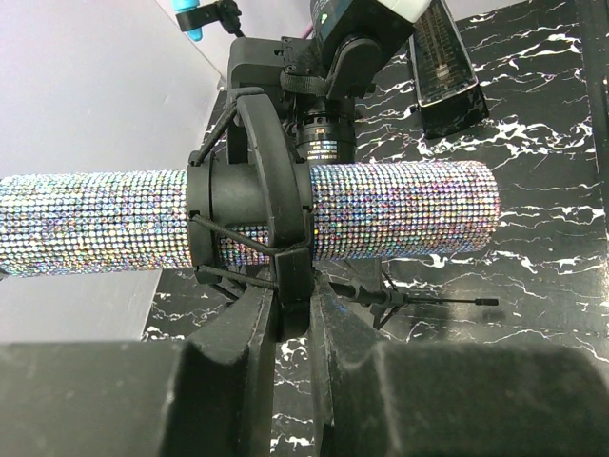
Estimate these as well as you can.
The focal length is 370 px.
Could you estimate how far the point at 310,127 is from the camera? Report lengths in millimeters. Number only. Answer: 336
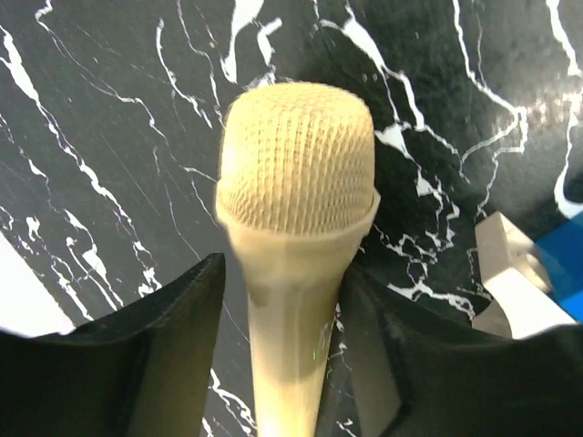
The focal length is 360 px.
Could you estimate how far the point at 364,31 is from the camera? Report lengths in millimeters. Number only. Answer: 106
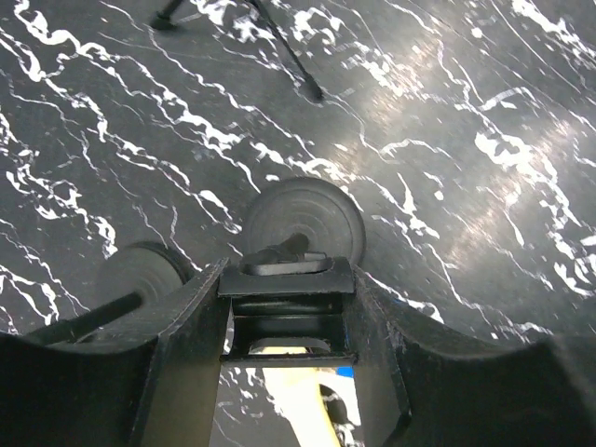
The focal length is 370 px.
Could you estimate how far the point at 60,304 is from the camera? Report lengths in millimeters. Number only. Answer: 407
